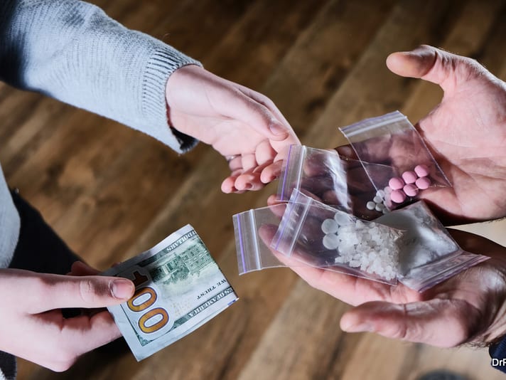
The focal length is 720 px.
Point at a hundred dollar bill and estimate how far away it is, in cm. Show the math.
Position in the image: (169, 292)
Edges: (128, 342), (206, 248)
Size in pixels = √((206 − 128)² + (342 − 248)²) = 122 px
Physical size ≈ 8.8 cm
Depth = focal length × physical size / size in pixels = 720 × 8.8 / 122 = 51.9 cm
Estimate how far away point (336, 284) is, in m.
0.496
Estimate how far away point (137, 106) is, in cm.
54.4
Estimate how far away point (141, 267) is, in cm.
52.4
